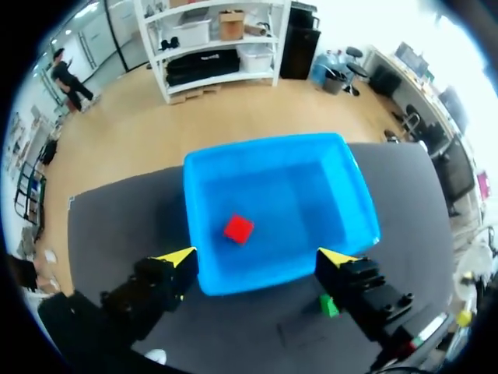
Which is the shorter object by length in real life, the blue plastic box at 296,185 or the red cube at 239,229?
The red cube.
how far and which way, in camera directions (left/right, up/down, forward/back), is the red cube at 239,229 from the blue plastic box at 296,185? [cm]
8.7 centimetres left, then 5.7 centimetres down, then 6.0 centimetres back.
